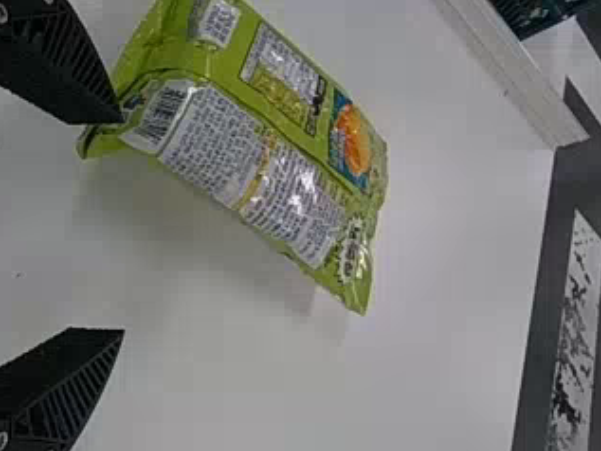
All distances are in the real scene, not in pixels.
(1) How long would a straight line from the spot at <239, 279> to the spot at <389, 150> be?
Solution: 0.212 meters
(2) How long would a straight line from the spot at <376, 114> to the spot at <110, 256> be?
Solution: 0.284 meters
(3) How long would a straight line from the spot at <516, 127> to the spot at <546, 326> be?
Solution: 1.901 meters
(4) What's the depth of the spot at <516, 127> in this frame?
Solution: 0.582 meters
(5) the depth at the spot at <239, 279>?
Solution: 0.295 meters
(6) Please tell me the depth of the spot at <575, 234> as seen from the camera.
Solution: 2.462 meters
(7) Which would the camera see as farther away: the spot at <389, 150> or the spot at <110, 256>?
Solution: the spot at <389, 150>
